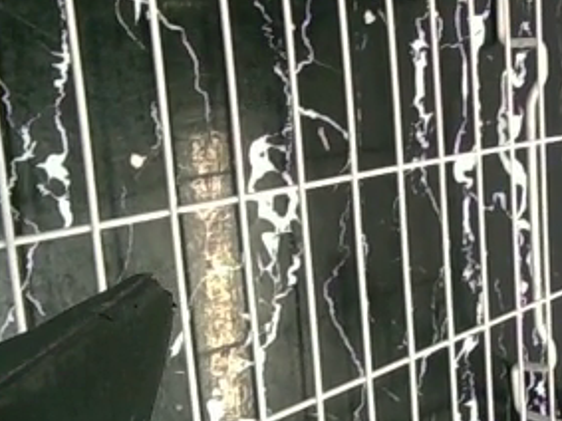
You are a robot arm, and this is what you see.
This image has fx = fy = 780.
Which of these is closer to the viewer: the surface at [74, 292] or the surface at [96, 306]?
The surface at [96, 306]
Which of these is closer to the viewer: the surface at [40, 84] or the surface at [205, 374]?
The surface at [40, 84]
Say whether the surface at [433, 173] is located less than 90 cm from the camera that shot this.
Yes
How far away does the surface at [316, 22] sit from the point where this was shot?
35.0 cm
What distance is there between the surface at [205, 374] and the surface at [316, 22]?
16.1 cm
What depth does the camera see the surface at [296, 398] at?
35.7 cm
